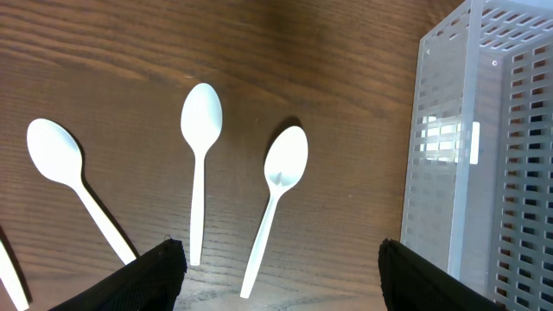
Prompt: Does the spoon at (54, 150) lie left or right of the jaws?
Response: Left.

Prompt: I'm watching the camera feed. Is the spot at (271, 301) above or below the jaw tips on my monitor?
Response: Below.

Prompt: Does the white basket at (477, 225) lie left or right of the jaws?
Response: Right.

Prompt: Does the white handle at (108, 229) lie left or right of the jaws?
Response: Left.

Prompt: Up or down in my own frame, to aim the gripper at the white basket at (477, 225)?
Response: Down.

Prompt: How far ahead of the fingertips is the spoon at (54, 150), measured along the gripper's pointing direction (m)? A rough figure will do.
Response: About 0.15 m.

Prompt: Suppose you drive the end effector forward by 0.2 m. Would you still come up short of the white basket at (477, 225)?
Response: No.

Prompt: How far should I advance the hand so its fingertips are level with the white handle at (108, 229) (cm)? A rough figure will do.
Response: About 12 cm.

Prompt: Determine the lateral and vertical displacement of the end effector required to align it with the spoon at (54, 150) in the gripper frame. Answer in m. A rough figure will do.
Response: 0.20 m left, 0.03 m down.

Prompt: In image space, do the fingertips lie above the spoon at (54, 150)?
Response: No.

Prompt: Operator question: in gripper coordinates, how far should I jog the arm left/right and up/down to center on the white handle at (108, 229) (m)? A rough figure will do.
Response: 0.15 m left, 0.10 m down.

